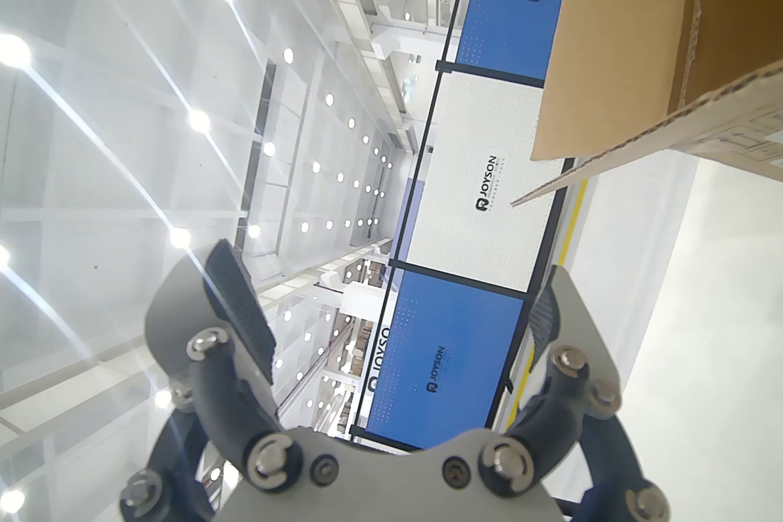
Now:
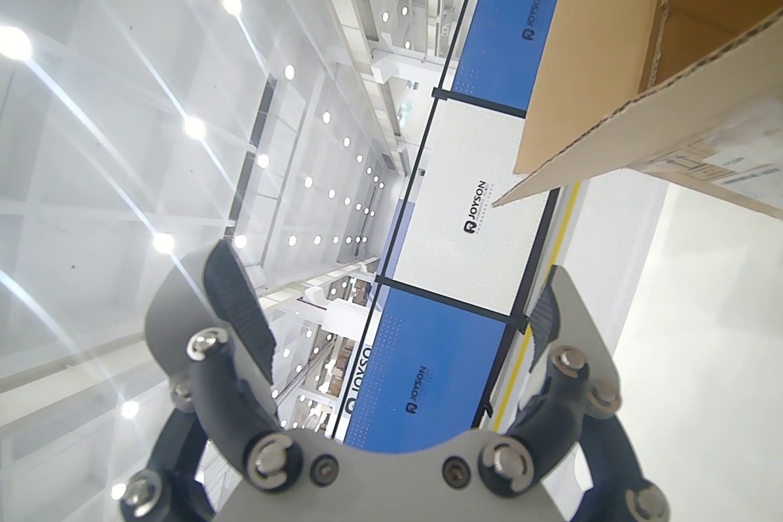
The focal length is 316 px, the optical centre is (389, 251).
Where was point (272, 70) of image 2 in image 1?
[271, 55]
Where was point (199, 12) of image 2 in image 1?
[192, 1]
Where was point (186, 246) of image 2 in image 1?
[201, 240]
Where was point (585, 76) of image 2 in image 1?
[607, 45]
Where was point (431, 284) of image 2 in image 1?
[445, 265]
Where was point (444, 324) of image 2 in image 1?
[460, 304]
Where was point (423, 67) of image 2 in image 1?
[425, 39]
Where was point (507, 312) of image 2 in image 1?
[524, 289]
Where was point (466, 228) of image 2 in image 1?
[478, 206]
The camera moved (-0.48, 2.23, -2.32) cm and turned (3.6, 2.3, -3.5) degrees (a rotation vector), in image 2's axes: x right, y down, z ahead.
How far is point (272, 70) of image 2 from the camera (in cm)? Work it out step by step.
In image 1: (271, 55)
Lens distortion: small
Corrected for the turn = (271, 55) rotated by (-3.6, -2.3, 3.5) degrees = (272, 72)
Parallax in y = 72 - 70 = 2 px, too small to triangulate
Estimated depth ≈ 835.5 cm
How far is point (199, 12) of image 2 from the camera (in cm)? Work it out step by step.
In image 1: (192, 1)
Lens distortion: too large to triangulate
Estimated depth ≈ 592.5 cm
